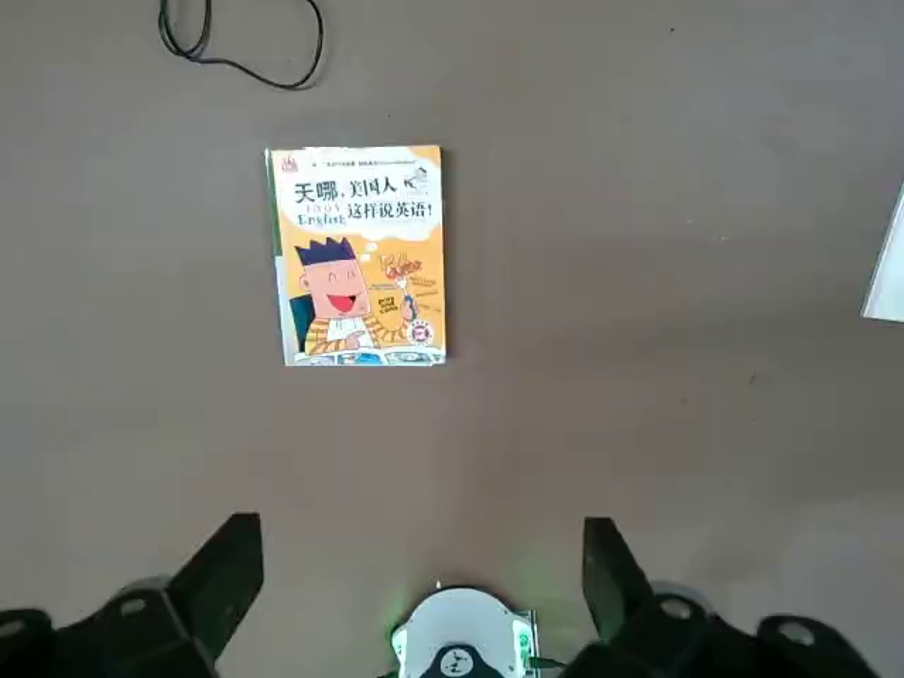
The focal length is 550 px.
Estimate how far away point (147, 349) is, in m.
0.639
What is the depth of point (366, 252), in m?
0.582
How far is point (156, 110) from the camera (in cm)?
57.1
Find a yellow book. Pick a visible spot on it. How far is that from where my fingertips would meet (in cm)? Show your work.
Where the fingertips would meet: pixel (425, 524), depth ≈ 15.6 cm
Yellow book: pixel (356, 211), depth ≈ 57.0 cm
Forward = object depth − fingertip depth = 57.0 − 15.6 = 41.4 cm
Right of the fingertips ≈ -9.3 cm
Down from the fingertips ≈ -19.2 cm
Distance = √(forward² + right² + down²) = √(41.4² + (-9.3)² + (-19.2)²) = 46.6 cm
